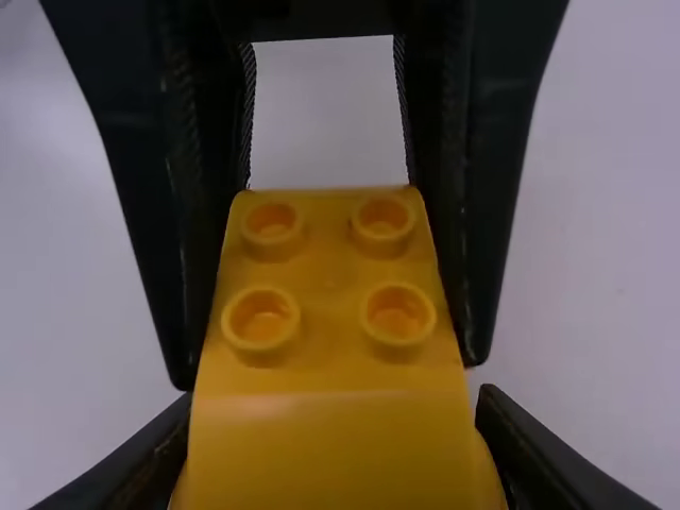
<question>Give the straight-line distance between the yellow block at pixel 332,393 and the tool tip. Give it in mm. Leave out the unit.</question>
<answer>49</answer>
